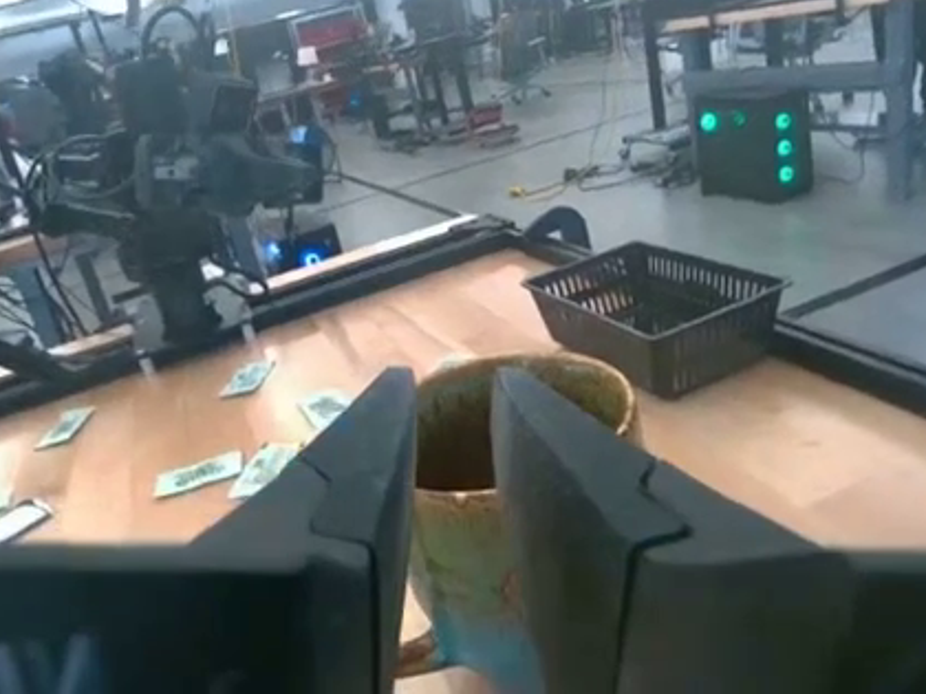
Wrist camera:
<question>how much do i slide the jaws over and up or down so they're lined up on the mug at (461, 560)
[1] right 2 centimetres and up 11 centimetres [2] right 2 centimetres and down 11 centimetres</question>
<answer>2</answer>
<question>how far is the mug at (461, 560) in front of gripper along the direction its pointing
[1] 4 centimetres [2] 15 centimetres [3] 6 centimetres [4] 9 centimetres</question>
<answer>4</answer>
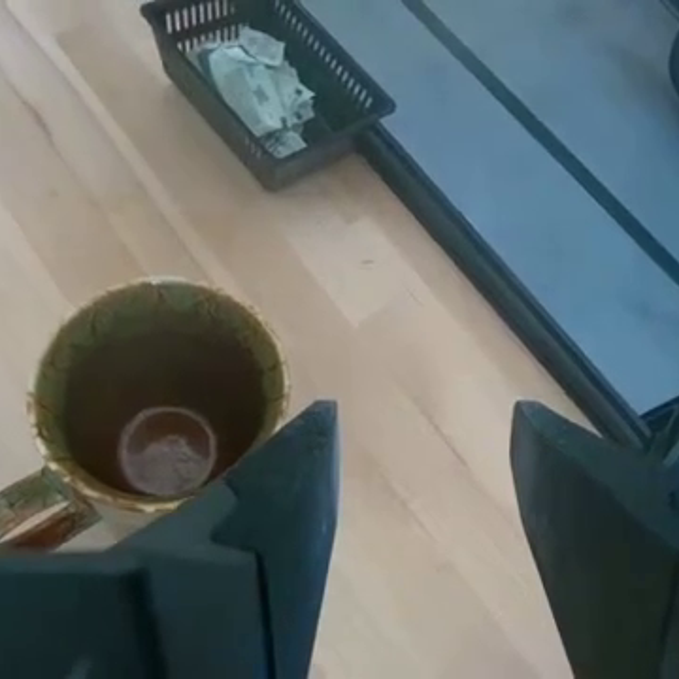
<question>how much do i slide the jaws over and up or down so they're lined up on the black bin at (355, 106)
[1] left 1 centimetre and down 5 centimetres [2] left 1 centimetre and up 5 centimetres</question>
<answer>2</answer>
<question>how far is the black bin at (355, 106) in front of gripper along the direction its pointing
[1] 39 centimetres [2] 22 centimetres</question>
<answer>1</answer>
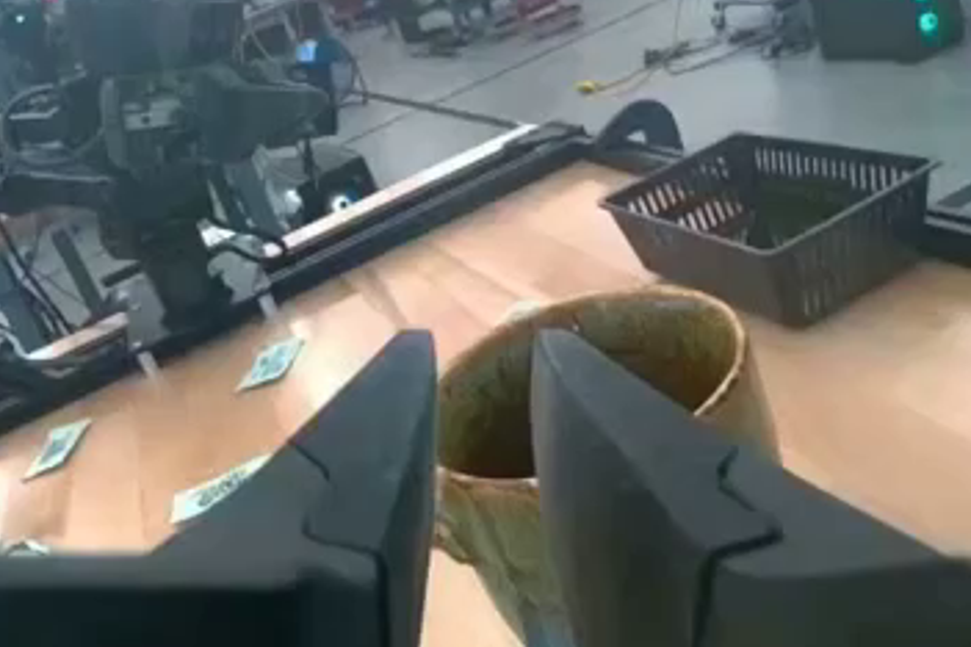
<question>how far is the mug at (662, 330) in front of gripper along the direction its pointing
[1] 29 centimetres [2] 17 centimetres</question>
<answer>2</answer>
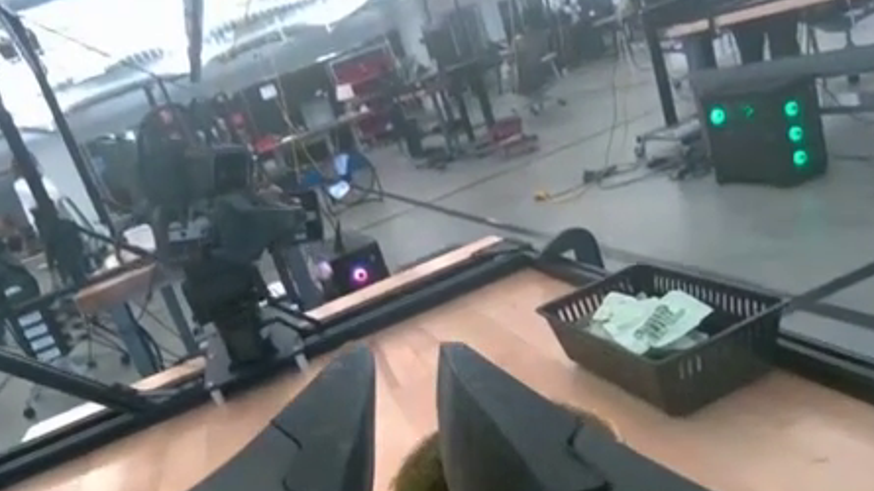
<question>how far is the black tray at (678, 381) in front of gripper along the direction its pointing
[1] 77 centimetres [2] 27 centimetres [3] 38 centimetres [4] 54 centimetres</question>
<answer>2</answer>
